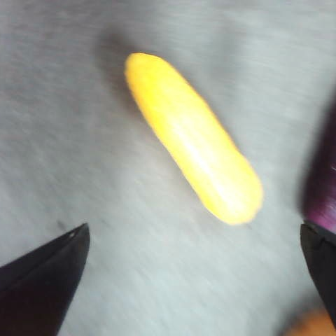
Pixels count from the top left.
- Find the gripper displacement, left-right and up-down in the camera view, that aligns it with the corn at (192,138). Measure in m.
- Left 0.002 m, up 0.017 m.
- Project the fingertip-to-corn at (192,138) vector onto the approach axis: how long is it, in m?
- 0.088 m.
